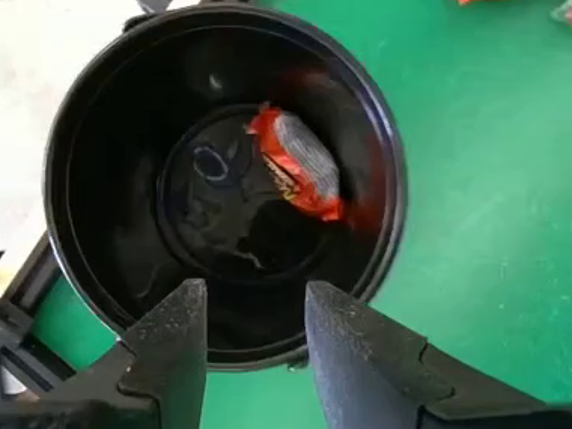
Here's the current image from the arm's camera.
The spot at pixel 455,60 has a depth from the camera of 11.9 inches.
In this image, the depth of the spot at pixel 303,357 is roughly 7.9 inches.
Subtracting the depth of the spot at pixel 232,349 from that of the spot at pixel 560,104 gives 3.9 inches.
The camera is separated from the spot at pixel 319,219 by 11.5 inches.
In the real scene, the spot at pixel 455,60 and the spot at pixel 20,336 are separated by 12.3 inches, point to point.
The spot at pixel 253,386 has a depth from the camera of 12.2 inches.
In the real scene, the spot at pixel 253,386 and the spot at pixel 319,219 are separated by 4.5 inches, point to point.
